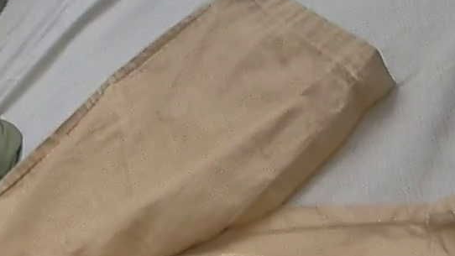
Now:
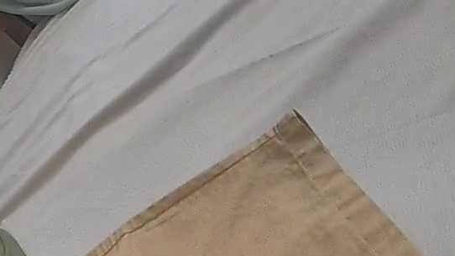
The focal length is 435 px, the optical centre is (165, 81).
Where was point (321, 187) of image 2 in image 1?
[272, 12]
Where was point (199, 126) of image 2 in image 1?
out of view
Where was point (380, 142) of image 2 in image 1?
out of view
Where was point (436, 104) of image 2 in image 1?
out of view
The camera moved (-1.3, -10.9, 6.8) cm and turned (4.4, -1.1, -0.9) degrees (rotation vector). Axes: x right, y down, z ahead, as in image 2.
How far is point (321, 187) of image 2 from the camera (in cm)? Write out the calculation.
In image 1: (272, 12)
Lens distortion: too large to triangulate
Depth by eye: about 30.7 cm
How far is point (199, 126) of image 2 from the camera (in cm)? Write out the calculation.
In image 1: out of view, so can't triangulate
Depth by eye: about 46.5 cm
